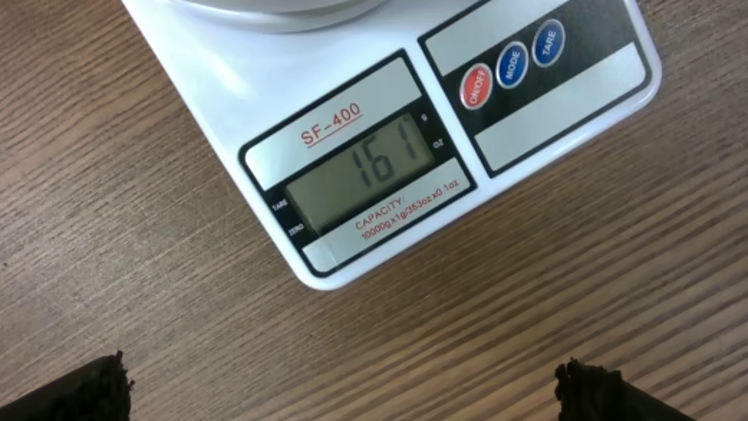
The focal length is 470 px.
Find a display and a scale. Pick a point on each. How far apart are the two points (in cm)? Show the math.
Display: at (375, 164), depth ~ 16.4 cm
Scale: at (378, 118), depth ~ 16.1 cm
Difference in the image plane ~ 1.6 cm
Depth difference = 16.4 - 16.1 = 0.3 cm
Straight-line distance = sqrt(difference in the image plane**2 + depth difference**2) = sqrt(1.6**2 + 0.3**2) = 1.6 cm
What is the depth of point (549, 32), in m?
0.159
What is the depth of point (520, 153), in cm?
16.6
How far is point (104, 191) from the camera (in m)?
0.183
